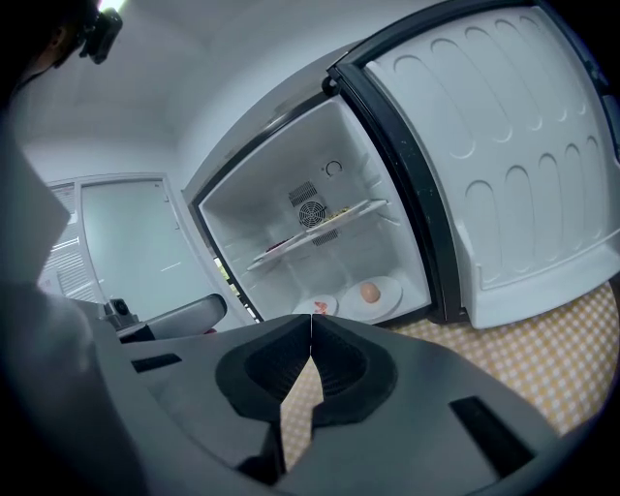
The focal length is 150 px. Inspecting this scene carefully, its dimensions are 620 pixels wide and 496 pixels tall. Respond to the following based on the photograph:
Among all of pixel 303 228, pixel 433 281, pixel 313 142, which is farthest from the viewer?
pixel 303 228

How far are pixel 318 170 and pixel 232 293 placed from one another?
1.537 metres

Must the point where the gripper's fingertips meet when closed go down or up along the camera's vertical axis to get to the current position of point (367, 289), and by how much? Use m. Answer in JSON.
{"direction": "down", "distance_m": 0.051}

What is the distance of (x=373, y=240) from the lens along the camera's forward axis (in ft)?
1.395

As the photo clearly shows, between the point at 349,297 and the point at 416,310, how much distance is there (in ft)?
0.583

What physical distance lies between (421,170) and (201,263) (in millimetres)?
1735

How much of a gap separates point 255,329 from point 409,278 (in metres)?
0.351

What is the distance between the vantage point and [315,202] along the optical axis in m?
0.435

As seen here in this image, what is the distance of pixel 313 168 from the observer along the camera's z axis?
1.333 feet

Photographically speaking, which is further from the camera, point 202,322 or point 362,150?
point 362,150

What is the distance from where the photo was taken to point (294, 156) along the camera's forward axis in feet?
1.030

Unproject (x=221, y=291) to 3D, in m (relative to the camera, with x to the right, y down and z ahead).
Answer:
(-0.940, 0.482, 1.360)

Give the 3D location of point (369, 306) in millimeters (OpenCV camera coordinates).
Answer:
(137, 145, 318)

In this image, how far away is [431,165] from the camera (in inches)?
4.95

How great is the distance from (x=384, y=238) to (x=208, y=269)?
5.222 ft

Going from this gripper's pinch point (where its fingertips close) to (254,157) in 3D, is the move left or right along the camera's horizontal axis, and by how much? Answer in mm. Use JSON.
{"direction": "left", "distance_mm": 102}

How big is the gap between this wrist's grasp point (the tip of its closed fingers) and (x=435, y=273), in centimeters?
21.0

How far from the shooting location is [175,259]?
1.105m

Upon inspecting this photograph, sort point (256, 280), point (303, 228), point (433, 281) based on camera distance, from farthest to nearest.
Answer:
point (303, 228) > point (256, 280) > point (433, 281)

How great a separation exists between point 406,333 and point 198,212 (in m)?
0.556

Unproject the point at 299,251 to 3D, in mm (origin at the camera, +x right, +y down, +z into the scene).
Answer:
(-39, 22, 502)

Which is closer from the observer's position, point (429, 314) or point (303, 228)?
point (429, 314)

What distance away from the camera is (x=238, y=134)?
110.4 centimetres

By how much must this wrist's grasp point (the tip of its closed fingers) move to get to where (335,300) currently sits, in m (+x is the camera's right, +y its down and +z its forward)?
(0.075, 0.103, 0.286)

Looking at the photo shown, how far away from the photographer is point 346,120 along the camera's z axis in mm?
197

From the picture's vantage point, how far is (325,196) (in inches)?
16.68

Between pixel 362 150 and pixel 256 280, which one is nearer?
pixel 362 150
